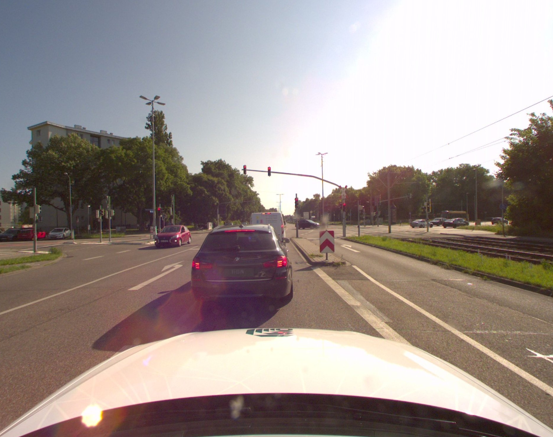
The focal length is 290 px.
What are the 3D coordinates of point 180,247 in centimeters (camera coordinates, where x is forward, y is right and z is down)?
(1828, -628, 185)

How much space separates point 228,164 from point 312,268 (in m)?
61.7

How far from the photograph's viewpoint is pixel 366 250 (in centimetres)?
1442

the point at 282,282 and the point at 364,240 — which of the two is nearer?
the point at 282,282

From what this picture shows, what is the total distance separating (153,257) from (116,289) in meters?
6.77

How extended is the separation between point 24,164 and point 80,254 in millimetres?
44266

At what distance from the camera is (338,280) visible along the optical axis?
23.6ft

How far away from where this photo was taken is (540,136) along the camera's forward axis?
79.2 feet

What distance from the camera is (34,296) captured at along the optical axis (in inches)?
243

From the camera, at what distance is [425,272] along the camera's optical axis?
845 centimetres

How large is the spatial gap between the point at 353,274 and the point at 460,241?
1705 centimetres

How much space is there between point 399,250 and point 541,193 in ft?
71.8

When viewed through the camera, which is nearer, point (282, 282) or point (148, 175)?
point (282, 282)

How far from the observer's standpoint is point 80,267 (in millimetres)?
10911

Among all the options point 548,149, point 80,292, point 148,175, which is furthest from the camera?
point 148,175

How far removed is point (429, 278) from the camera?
24.8 ft

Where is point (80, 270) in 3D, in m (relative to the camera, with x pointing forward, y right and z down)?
(10.02, -7.12, 1.83)

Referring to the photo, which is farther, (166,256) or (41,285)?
(166,256)

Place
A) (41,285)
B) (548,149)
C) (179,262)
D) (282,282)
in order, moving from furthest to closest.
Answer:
(548,149), (179,262), (41,285), (282,282)

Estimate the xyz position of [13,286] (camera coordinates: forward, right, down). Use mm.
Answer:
(7360, -7089, 1804)

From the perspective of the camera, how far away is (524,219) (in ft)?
91.5

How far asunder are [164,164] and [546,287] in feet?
172

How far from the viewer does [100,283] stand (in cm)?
761
